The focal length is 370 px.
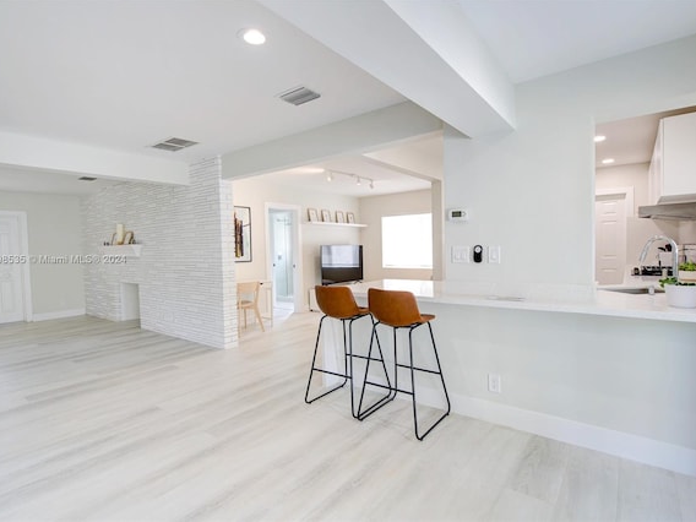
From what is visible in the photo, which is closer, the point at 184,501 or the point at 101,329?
the point at 184,501

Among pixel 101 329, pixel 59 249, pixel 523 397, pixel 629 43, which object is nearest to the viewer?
pixel 629 43

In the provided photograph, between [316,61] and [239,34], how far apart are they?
489 mm

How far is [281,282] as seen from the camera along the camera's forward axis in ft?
30.2

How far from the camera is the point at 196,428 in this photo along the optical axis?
108 inches

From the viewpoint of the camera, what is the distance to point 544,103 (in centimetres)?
239

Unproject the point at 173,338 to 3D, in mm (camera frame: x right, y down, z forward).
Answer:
(-2545, 1138, 5472)

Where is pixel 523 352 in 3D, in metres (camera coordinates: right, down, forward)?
(1.21, 0.63, 2.47)

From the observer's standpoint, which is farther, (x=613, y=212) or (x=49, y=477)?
(x=613, y=212)

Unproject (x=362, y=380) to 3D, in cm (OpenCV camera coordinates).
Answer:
(13, 108, 332)

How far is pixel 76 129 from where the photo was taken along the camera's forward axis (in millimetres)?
3648

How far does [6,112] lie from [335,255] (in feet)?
17.7

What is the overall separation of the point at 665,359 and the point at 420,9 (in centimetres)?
225

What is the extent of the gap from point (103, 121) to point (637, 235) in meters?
6.37

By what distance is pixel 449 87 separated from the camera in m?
1.81

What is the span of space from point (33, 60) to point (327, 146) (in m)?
2.12

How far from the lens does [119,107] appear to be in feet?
10.2

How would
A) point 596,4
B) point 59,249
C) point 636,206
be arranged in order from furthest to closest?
1. point 59,249
2. point 636,206
3. point 596,4

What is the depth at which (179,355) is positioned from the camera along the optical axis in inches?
181

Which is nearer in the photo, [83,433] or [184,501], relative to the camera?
[184,501]

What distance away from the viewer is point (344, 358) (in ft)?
11.2

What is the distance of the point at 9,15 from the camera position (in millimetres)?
1912

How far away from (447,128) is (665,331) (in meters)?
1.90
